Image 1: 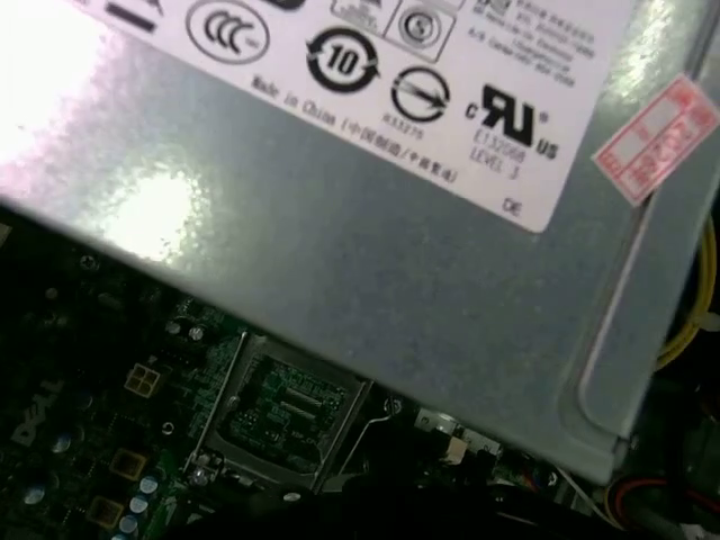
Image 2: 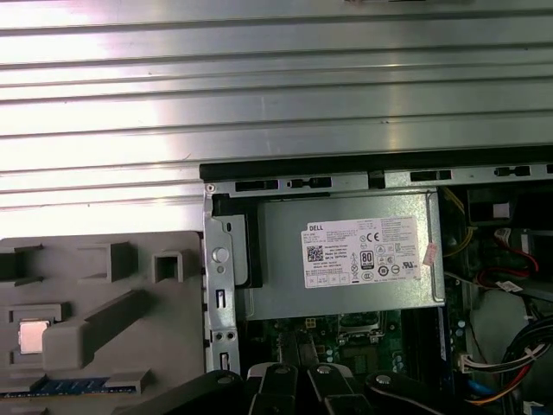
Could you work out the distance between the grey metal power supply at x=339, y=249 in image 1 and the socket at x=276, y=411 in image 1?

Approximately 0.150 m.

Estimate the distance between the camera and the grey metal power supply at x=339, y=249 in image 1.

0.041 m.

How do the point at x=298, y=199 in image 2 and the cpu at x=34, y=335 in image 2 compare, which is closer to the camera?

The point at x=298, y=199 in image 2, I think.

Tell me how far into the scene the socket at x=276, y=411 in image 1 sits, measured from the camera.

I'd say 0.176 m.

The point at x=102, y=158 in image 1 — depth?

0.040 m, roughly.

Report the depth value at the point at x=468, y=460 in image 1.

I'd estimate 0.175 m.

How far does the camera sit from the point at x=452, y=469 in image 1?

About 0.173 m.

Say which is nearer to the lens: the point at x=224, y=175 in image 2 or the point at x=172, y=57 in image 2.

The point at x=224, y=175 in image 2.

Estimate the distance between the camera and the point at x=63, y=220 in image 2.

It's roughly 0.375 m from the lens.

